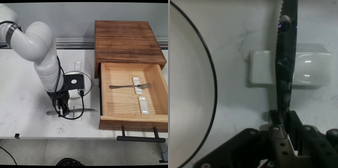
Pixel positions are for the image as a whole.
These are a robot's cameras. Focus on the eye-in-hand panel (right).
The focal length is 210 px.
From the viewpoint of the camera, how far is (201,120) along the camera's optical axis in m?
0.21

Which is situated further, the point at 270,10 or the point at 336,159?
the point at 270,10

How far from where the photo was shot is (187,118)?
0.21 meters

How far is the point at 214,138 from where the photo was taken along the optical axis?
218mm

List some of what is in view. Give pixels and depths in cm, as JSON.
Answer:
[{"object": "table knife", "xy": [286, 70], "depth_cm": 17.0}, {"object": "white black-rimmed plate", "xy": [170, 81], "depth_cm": 20.6}]

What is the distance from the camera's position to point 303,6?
20.2 centimetres

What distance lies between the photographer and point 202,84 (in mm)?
206

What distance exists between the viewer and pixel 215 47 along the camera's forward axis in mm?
204

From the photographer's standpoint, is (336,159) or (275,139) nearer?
(336,159)

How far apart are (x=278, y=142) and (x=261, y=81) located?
9.2cm

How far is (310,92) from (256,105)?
56 millimetres

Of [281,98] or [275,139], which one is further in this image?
[281,98]

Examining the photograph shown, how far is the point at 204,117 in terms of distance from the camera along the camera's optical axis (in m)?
0.21

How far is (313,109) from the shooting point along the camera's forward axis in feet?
0.71

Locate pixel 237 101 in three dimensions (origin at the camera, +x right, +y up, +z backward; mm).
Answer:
(-16, -18, -213)

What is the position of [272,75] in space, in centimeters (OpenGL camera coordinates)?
(1.8, 0.8, -20.0)

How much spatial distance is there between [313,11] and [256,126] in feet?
0.41

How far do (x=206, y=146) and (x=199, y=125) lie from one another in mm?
25
